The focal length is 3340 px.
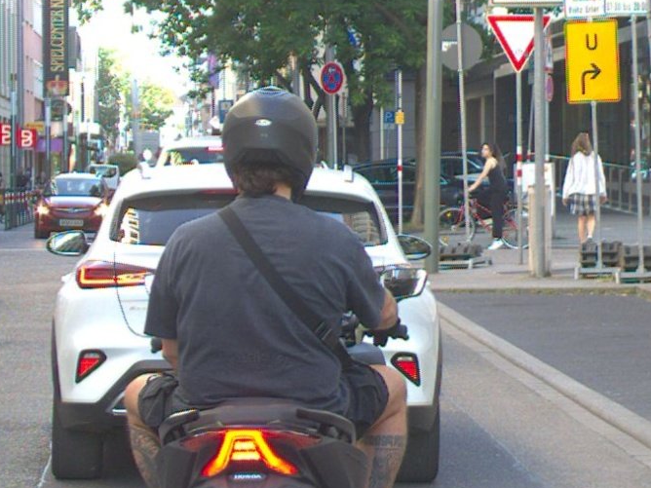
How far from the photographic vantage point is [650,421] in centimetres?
1918

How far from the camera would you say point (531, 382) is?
22902 mm

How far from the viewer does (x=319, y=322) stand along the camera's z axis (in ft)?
28.7

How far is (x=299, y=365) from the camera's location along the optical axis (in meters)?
8.75
